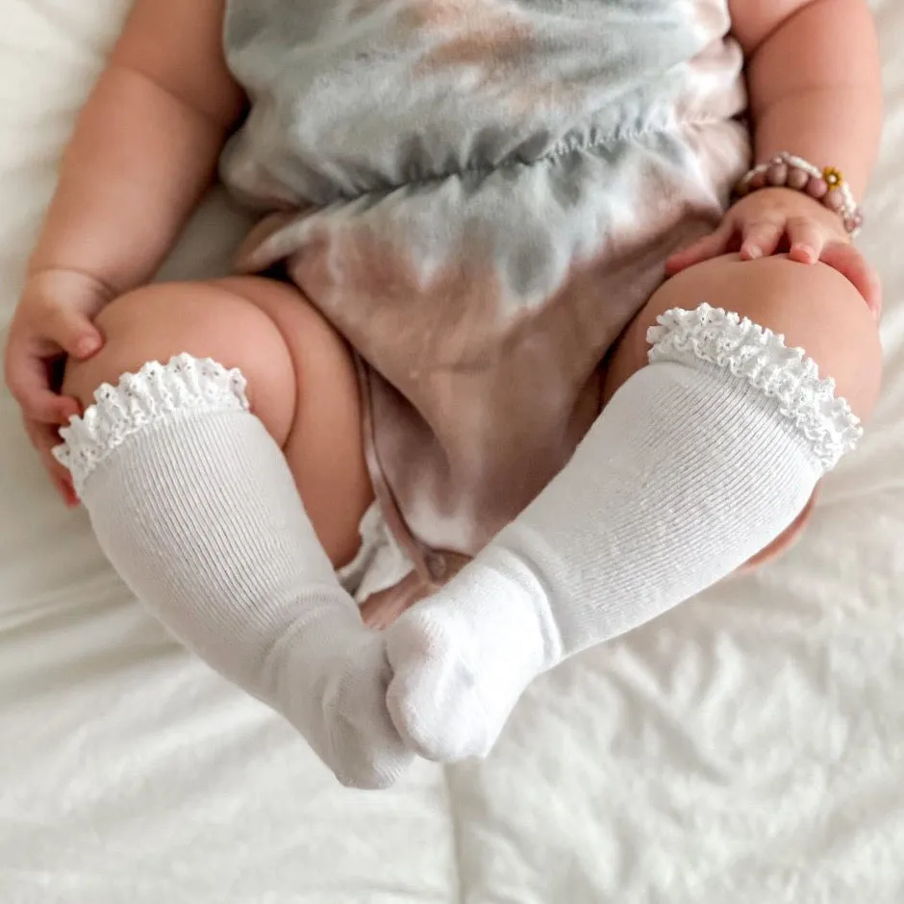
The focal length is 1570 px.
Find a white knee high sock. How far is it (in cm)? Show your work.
Location: (622, 525)
Edge pixels: (399, 729), (807, 360)
Apparent size = √((807 - 399)² + (729 - 360)²) = 550 px
Physical size ≈ 18.1 cm
Distance = focal length · physical size / apparent size = 1570 · 18.1 / 550 = 51.7 cm
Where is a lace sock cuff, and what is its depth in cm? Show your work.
Location: (761, 373)
Edge pixels: (666, 312), (861, 435)
Apparent size = √((861 - 666)² + (435 - 312)²) = 231 px
Physical size ≈ 7.6 cm
Distance = focal length · physical size / apparent size = 1570 · 7.6 / 231 = 51.7 cm
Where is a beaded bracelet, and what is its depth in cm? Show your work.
Location: (806, 184)
Edge pixels: (754, 166), (862, 213)
Apparent size = √((862 - 754)² + (213 - 166)²) = 118 px
Physical size ≈ 4.6 cm
Distance = focal length · physical size / apparent size = 1570 · 4.6 / 118 = 61.2 cm
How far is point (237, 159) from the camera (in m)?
0.655
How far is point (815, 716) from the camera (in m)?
0.609
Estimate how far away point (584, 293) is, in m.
0.604
